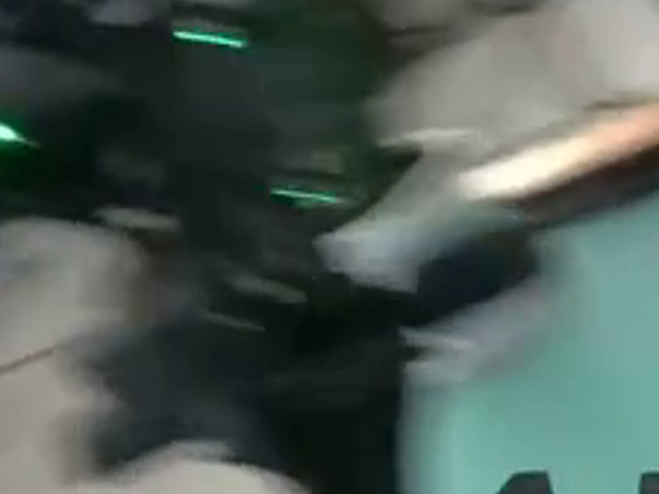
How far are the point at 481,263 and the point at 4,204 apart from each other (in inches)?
5.44

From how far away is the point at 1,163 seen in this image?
0.946 feet

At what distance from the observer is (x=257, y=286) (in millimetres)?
307

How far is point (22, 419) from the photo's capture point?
4308 millimetres

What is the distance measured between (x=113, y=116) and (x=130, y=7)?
0.034 m

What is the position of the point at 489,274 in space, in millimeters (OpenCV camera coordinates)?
(51, 9, 300)

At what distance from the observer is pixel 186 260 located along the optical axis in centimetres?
32.0

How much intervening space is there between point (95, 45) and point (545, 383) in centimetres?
41.3

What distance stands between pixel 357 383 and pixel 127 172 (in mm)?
98

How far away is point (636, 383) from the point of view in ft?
1.858

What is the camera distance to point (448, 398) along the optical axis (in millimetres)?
695

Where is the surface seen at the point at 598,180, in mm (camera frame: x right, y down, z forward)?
(227, -56, 788)

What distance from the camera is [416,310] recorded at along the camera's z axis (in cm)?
30.8

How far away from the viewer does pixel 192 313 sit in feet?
0.954

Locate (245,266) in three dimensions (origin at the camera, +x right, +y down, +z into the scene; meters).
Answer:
(-0.025, 0.007, 0.312)

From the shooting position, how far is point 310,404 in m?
0.317
